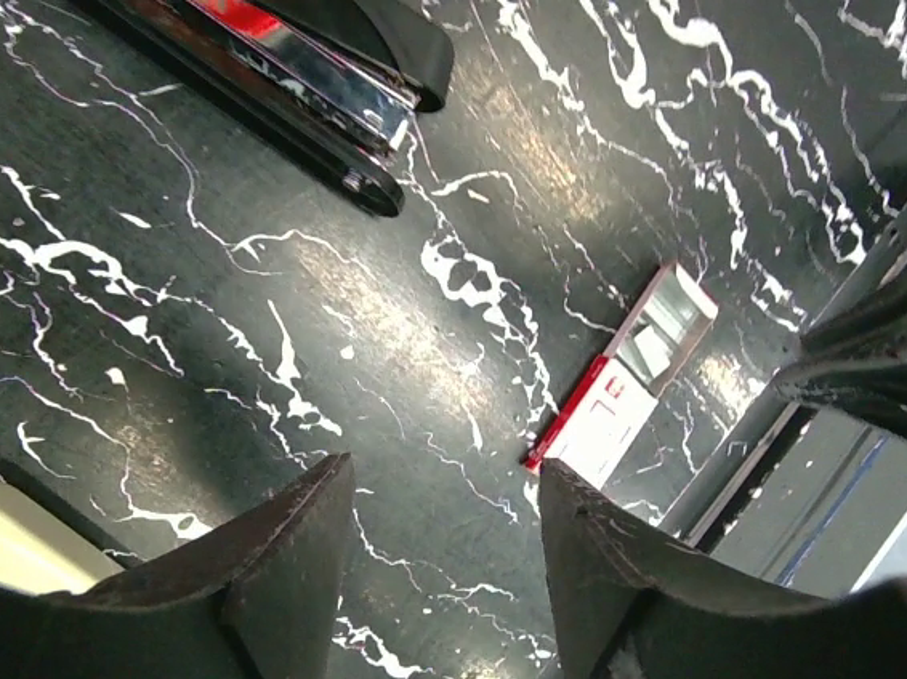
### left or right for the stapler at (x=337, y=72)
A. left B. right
A

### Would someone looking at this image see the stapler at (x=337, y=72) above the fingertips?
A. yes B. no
A

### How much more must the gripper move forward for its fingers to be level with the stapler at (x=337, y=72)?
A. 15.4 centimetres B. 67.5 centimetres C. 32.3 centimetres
A

